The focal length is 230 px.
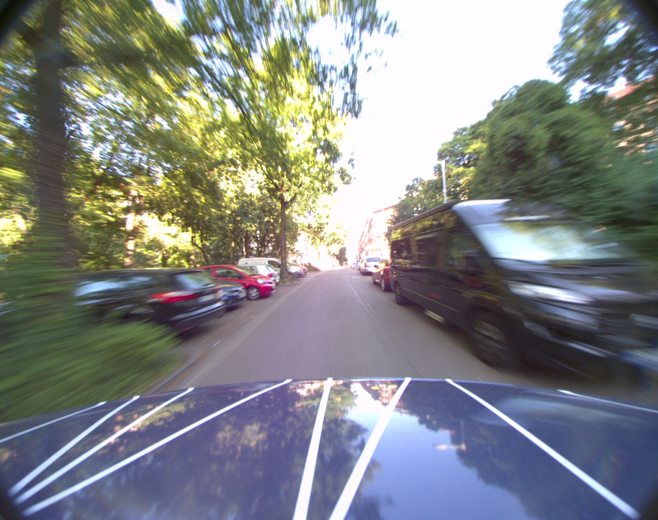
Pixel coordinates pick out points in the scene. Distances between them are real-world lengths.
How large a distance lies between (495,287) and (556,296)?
1.83 ft

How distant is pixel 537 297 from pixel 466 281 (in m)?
0.81

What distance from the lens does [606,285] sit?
2660mm

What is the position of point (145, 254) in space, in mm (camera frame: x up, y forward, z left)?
(565, 16356, 13051)

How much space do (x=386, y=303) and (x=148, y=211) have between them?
58.4 feet

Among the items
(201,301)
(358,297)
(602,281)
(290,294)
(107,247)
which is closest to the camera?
(602,281)

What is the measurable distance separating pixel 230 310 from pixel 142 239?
13.9 metres

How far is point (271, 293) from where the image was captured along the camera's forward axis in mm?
9790

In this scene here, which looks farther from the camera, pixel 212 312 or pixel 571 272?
pixel 212 312

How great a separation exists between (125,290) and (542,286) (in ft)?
21.0

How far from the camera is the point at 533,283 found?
278cm

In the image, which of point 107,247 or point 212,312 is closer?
point 212,312

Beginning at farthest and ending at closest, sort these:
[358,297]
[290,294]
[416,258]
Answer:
[290,294]
[358,297]
[416,258]

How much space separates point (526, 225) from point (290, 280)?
12832 millimetres

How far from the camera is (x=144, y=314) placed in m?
3.93

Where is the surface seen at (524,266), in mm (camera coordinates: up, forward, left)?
(-61, 3284, -2766)

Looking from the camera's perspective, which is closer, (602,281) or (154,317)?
(602,281)

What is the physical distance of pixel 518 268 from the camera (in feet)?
10.9

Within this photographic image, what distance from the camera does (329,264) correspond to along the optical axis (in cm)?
4081

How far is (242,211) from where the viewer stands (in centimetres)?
2343

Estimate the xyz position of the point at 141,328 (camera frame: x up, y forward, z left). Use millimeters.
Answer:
(-1124, 3946, 3230)

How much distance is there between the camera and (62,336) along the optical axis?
260 centimetres

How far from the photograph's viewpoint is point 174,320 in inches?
160
